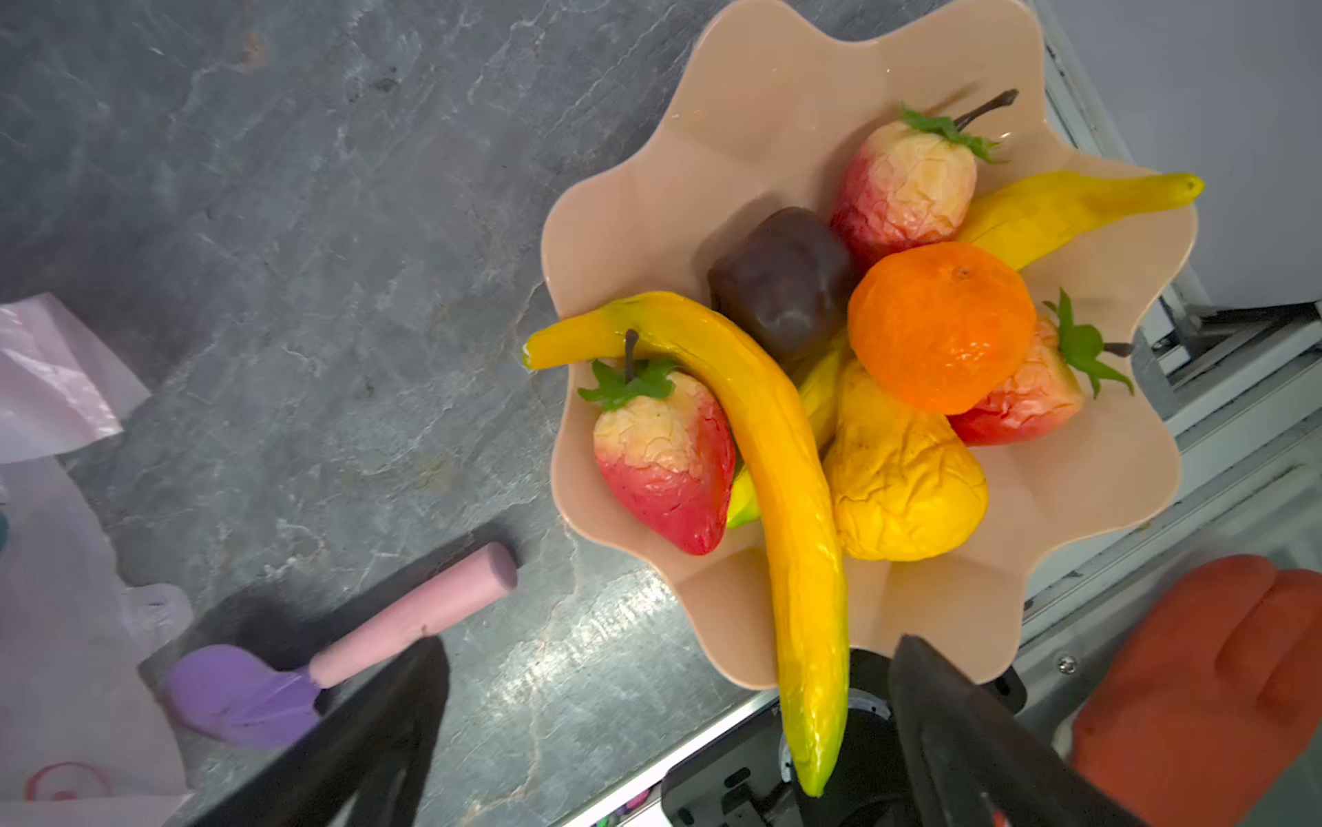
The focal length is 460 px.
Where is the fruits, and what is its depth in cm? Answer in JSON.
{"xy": [937, 328], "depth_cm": 15.8}
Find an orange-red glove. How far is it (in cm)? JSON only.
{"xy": [1201, 680], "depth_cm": 23.1}
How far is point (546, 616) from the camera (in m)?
0.26
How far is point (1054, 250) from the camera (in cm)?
18.3
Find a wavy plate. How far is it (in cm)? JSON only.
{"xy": [716, 143], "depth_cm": 19.6}
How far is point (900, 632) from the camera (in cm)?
20.8
